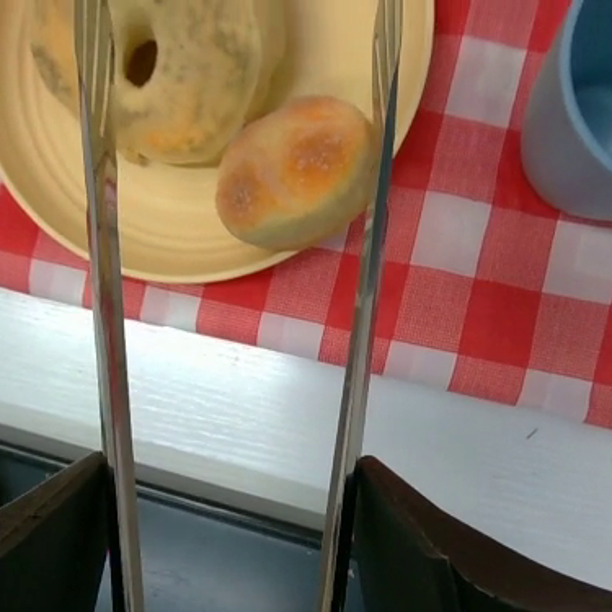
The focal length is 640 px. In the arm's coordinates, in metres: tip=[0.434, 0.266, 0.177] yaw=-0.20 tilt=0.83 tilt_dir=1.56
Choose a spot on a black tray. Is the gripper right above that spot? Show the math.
Black tray: pixel (229, 575)
Where the gripper would land: (312, 407)
Gap right in the image ~ -0.040 m
Gap up in the image ~ -0.084 m
Image right, in the arm's axes = (cos(yaw), sin(yaw)) = (cos(-0.20), sin(-0.20)) = (0.980, -0.199)
Image up, in the arm's axes = (-sin(yaw), cos(yaw)) = (0.199, 0.980)
Move = gap right * image right + gap up * image up = -0.040 * (0.980, -0.199) + (-0.084) * (0.199, 0.980) = (-0.056, -0.074) m
New position = tip + move = (0.434, 0.266) + (-0.056, -0.074) = (0.378, 0.192) m
Distance to move = sqrt((-0.056)**2 + (-0.074)**2) = 0.093 m
Lined up (within 0.02 m)? 0.093 >= 0.02, so no
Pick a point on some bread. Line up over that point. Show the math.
Bread: pixel (297, 172)
Where the gripper would land: (312, 407)
Gap right in the image ~ 0.003 m
Gap up in the image ~ 0.090 m
Image right, in the arm's axes = (cos(yaw), sin(yaw)) = (cos(-0.20), sin(-0.20)) = (0.980, -0.199)
Image up, in the arm's axes = (-sin(yaw), cos(yaw)) = (0.199, 0.980)
Move = gap right * image right + gap up * image up = 0.003 * (0.980, -0.199) + 0.090 * (0.199, 0.980) = (0.021, 0.088) m
New position = tip + move = (0.434, 0.266) + (0.021, 0.088) = (0.455, 0.354) m
Distance to move = sqrt(0.021**2 + 0.088**2) = 0.090 m
Lined up already (within 0.02 m)? 0.090 >= 0.02, so no
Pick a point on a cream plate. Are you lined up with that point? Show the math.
Cream plate: pixel (173, 235)
Where the gripper would land: (312, 407)
Gap right in the image ~ -0.060 m
Gap up in the image ~ 0.078 m
Image right, in the arm's axes = (cos(yaw), sin(yaw)) = (cos(-0.20), sin(-0.20)) = (0.980, -0.199)
Image up, in the arm's axes = (-sin(yaw), cos(yaw)) = (0.199, 0.980)
Move = gap right * image right + gap up * image up = -0.060 * (0.980, -0.199) + 0.078 * (0.199, 0.980) = (-0.043, 0.088) m
New position = tip + move = (0.434, 0.266) + (-0.043, 0.088) = (0.391, 0.354) m
Distance to move = sqrt((-0.043)**2 + 0.088**2) = 0.098 m
Lined up (within 0.02 m)? 0.098 >= 0.02, so no
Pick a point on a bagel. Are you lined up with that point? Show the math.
Bagel: pixel (196, 61)
Where the gripper would land: (312, 407)
Gap right in the image ~ -0.040 m
Gap up in the image ~ 0.141 m
Image right, in the arm's axes = (cos(yaw), sin(yaw)) = (cos(-0.20), sin(-0.20)) = (0.980, -0.199)
Image up, in the arm's axes = (-sin(yaw), cos(yaw)) = (0.199, 0.980)
Move = gap right * image right + gap up * image up = -0.040 * (0.980, -0.199) + 0.141 * (0.199, 0.980) = (-0.011, 0.146) m
New position = tip + move = (0.434, 0.266) + (-0.011, 0.146) = (0.423, 0.412) m
Distance to move = sqrt((-0.011)**2 + 0.146**2) = 0.146 m
Lined up (within 0.02 m)? 0.146 >= 0.02, so no
